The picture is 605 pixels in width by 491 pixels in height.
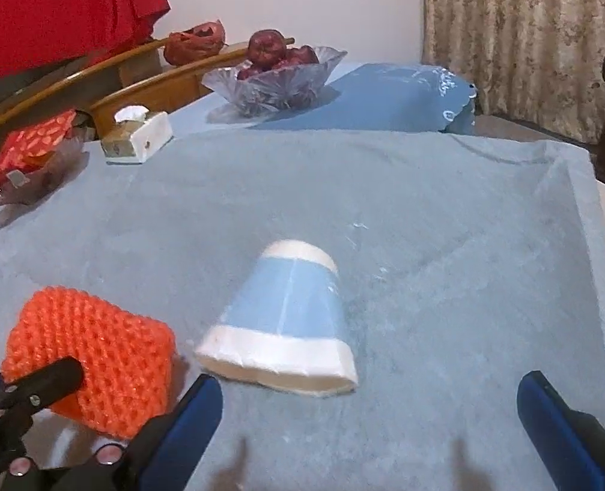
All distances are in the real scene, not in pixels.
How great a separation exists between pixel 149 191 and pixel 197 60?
3.345ft

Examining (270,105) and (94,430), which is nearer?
(94,430)

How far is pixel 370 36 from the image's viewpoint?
1952 millimetres

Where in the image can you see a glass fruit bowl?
(274, 78)

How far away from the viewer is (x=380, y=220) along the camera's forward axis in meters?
0.289

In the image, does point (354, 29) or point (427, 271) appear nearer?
point (427, 271)

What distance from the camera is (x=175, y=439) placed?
0.266 ft

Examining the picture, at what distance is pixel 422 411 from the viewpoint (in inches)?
6.24

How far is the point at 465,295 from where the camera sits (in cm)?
21.1

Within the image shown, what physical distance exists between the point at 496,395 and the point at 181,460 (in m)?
0.148

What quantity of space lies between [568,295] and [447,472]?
12.7 cm

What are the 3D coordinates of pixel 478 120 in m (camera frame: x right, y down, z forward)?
(0.985, -0.747, 1.875)

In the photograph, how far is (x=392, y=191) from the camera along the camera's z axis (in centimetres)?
31.8

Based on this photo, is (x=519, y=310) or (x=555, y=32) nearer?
(x=519, y=310)

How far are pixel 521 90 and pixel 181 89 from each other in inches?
69.51

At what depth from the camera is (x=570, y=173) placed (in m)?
0.252

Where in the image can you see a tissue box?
(139, 138)

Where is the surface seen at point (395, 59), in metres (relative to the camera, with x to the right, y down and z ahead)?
(0.550, -1.217, 2.117)

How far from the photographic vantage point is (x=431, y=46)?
2.109m
